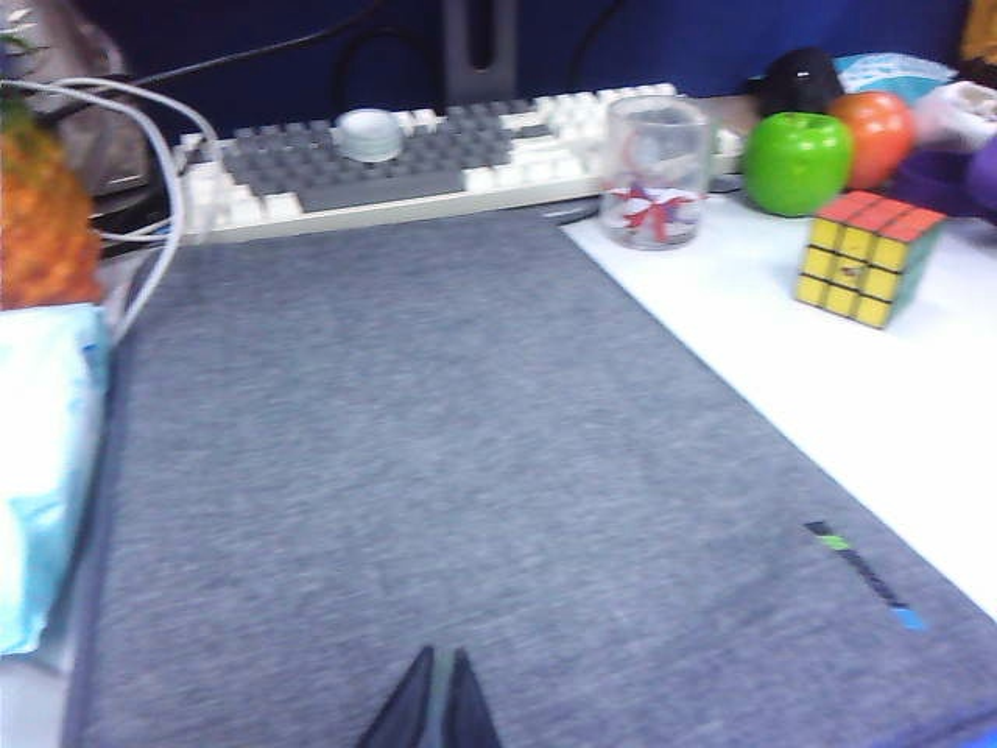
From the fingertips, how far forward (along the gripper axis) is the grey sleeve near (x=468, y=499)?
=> Roughly 15.1 centimetres
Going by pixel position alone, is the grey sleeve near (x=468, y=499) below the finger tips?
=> No
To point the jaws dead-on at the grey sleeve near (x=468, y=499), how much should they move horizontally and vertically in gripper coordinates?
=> Left: 0.9 centimetres, down: 9.5 centimetres
